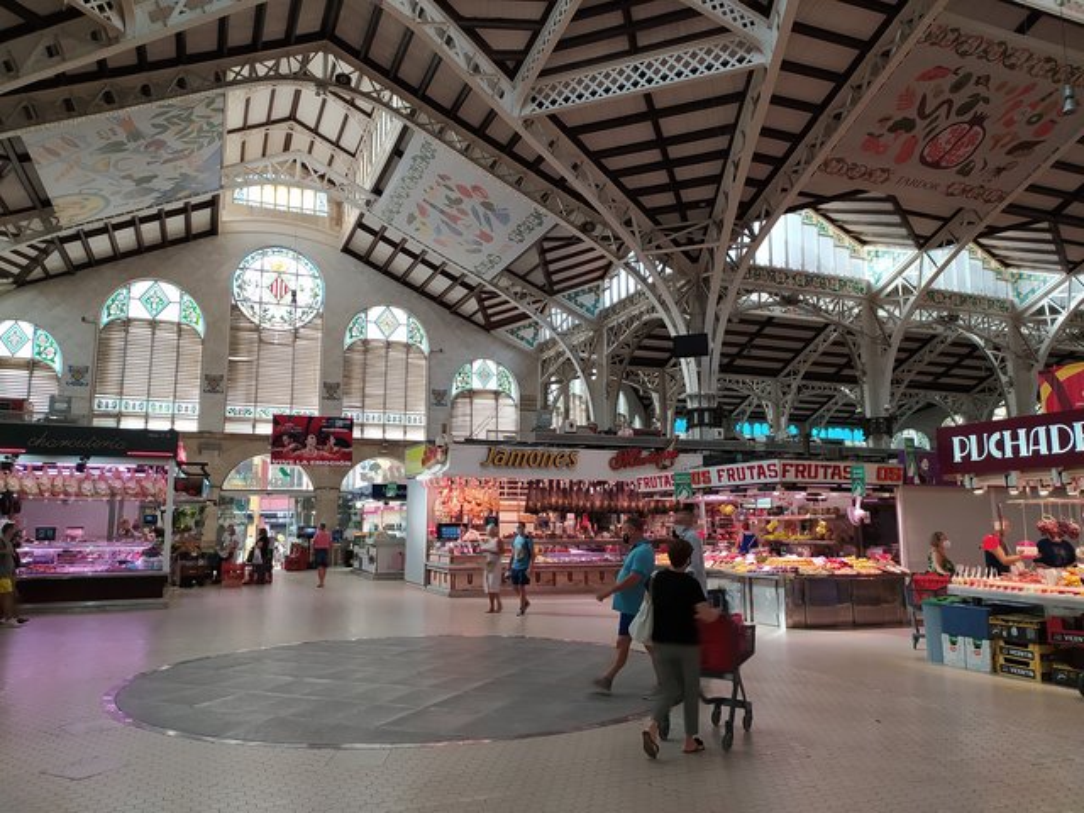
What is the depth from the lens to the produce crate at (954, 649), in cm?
807.0
